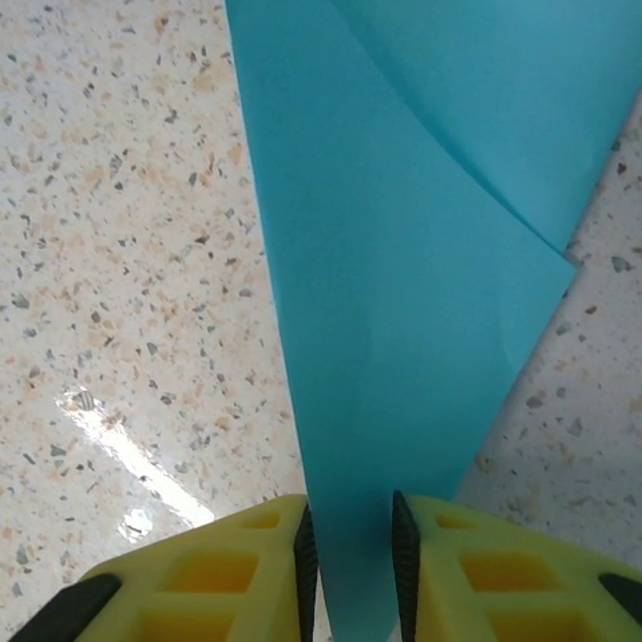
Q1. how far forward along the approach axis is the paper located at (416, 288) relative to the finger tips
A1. around 0.037m

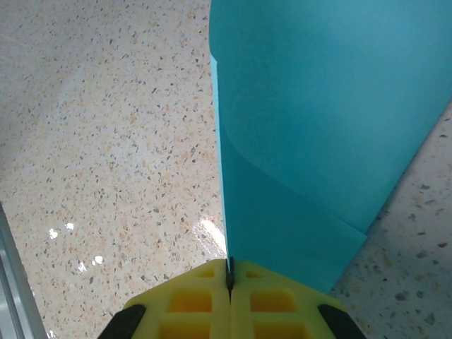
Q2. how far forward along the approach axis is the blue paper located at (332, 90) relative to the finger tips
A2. around 0.050m

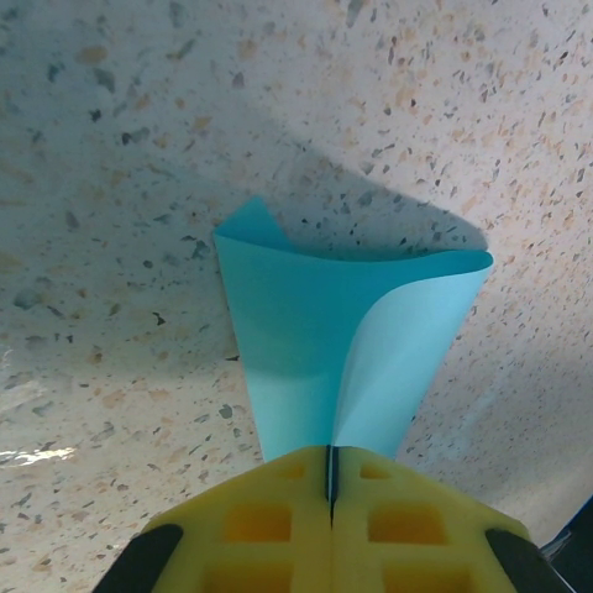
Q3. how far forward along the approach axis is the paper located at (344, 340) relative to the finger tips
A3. around 0.034m

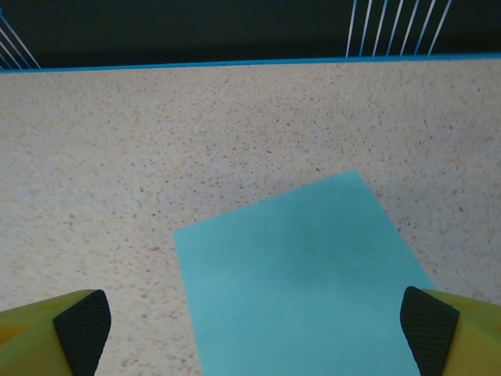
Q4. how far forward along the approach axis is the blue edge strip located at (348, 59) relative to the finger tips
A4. around 0.397m

